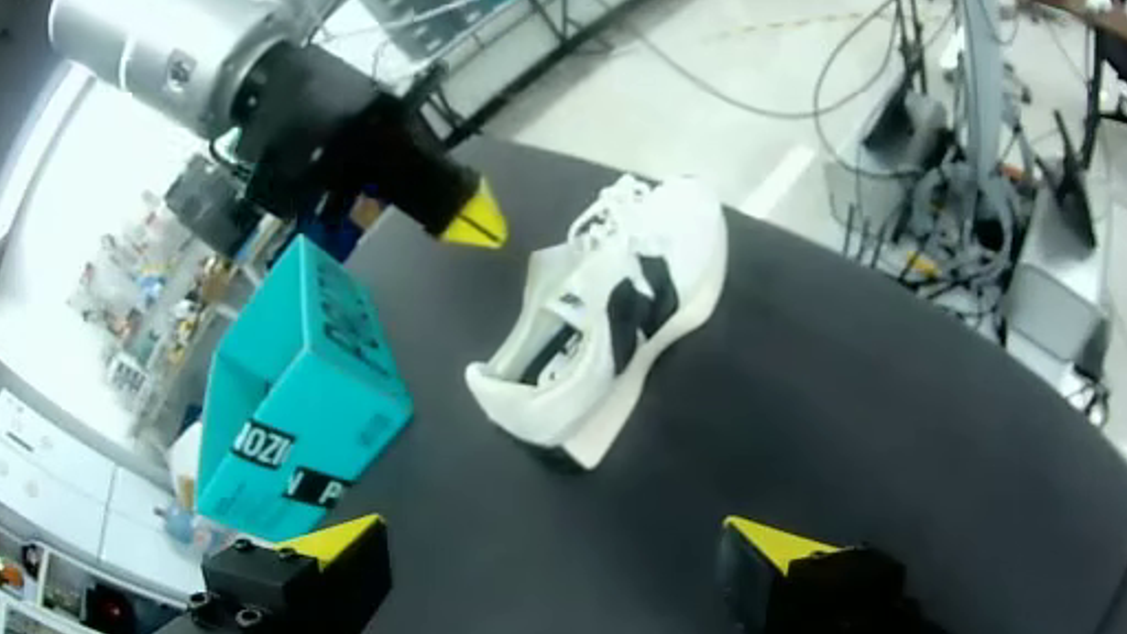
> If I nudge the shoe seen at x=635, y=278 closer to the teal shoebox, which way does it travel in the photo, right or left?
Left
> If the robot visits the teal shoebox first and then the shoe, which way does it travel between them, right or left?
Right
